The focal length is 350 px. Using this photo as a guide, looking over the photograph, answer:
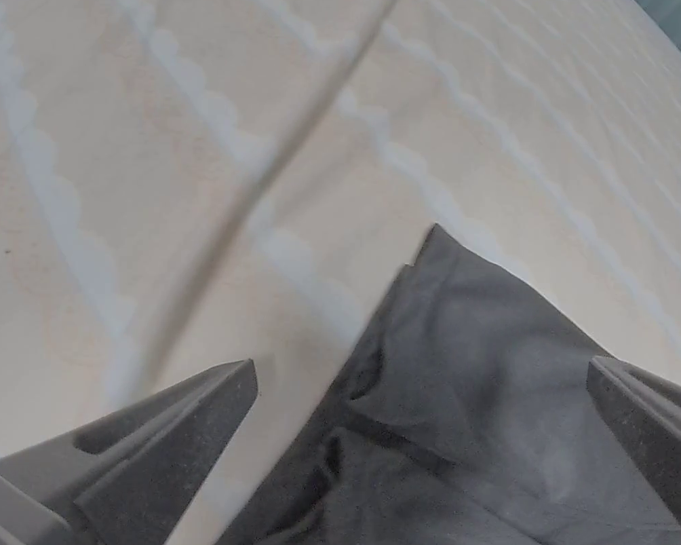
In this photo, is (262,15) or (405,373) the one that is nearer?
(405,373)

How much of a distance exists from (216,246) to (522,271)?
0.15 metres

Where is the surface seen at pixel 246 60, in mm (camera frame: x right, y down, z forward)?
(-55, -109, 166)

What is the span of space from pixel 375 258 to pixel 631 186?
0.26 meters

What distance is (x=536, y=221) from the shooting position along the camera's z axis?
189mm

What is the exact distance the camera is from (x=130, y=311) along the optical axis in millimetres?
123

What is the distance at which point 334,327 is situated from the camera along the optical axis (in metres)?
0.14

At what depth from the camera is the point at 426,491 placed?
129 millimetres

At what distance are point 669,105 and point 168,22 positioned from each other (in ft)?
2.10

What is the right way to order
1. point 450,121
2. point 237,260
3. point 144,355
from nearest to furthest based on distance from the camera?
1. point 144,355
2. point 237,260
3. point 450,121

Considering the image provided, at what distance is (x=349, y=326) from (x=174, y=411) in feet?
0.27

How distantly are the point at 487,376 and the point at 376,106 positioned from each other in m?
0.15

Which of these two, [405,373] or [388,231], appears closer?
[405,373]

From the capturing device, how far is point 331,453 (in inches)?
5.05

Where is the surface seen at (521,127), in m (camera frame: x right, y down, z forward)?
(0.126, -0.100, 0.210)

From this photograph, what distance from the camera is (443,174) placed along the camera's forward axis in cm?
17.9

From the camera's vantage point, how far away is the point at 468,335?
0.15 meters

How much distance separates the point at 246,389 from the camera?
0.338 ft

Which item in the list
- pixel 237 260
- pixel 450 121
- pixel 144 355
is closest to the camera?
pixel 144 355

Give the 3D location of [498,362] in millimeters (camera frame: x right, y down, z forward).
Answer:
(69, 43, 148)

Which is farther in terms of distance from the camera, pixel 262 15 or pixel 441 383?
pixel 262 15

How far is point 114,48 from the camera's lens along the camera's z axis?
0.15m

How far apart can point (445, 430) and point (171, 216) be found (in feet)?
0.45
